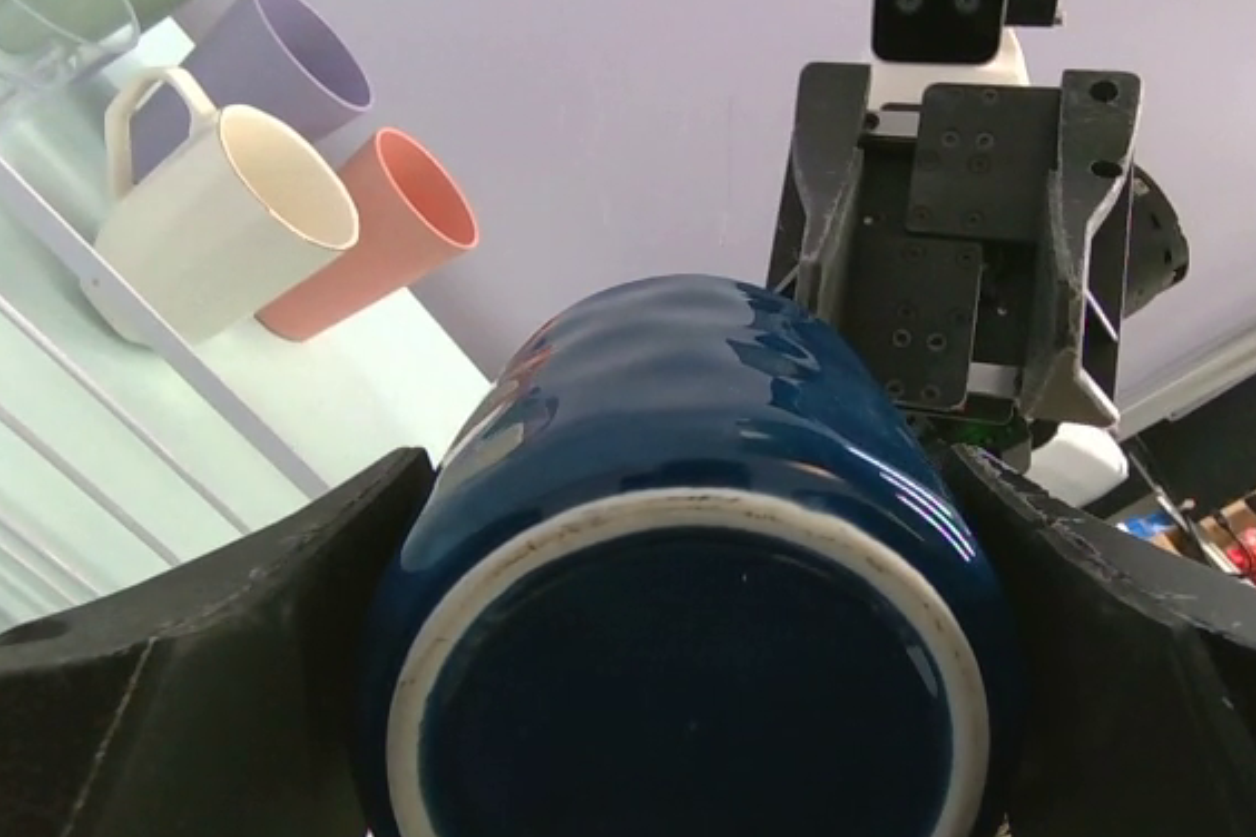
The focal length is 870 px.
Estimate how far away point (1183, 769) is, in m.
0.07
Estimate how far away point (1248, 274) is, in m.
0.81
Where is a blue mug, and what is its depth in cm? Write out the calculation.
Location: (689, 631)
Edge pixels: (384, 582), (996, 582)
Size in pixels = 996 - 384 = 612 px
Actual size ≈ 7.0 cm
Distance from the camera = focal length · actual size / size in pixels = 870 · 7.0 / 612 = 10.0 cm
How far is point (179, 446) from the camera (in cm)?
41.4
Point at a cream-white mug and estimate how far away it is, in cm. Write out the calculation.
Location: (243, 210)
Edge pixels: (109, 105), (290, 286)
Size in pixels = √((290 - 109)² + (286 - 105)²) = 256 px
Actual size ≈ 12.1 cm
Distance from the camera = focal length · actual size / size in pixels = 870 · 12.1 / 256 = 41.1 cm
